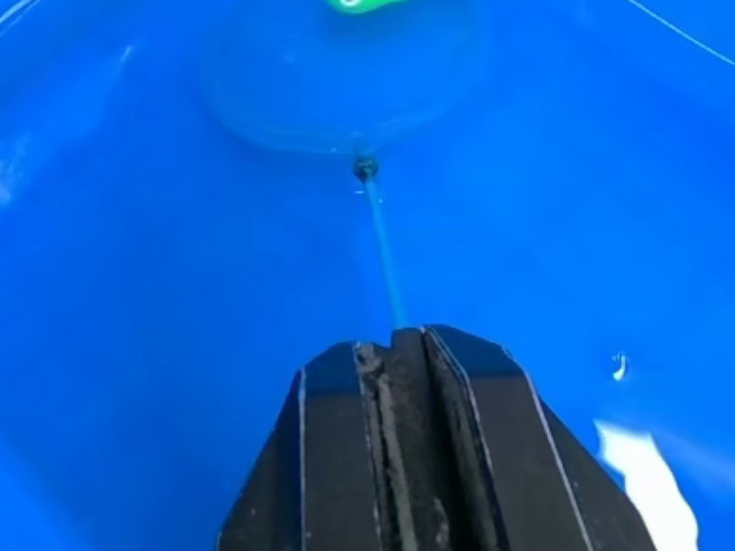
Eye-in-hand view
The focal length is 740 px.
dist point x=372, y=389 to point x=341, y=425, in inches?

0.3 in

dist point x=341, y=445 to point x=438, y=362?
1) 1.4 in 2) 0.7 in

2

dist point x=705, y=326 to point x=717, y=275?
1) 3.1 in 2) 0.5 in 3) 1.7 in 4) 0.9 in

2

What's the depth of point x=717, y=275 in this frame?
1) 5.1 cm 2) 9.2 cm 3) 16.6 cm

3

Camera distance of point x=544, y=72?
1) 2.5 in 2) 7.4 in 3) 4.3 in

2

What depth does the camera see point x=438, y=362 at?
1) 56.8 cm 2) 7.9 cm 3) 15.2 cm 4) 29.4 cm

2

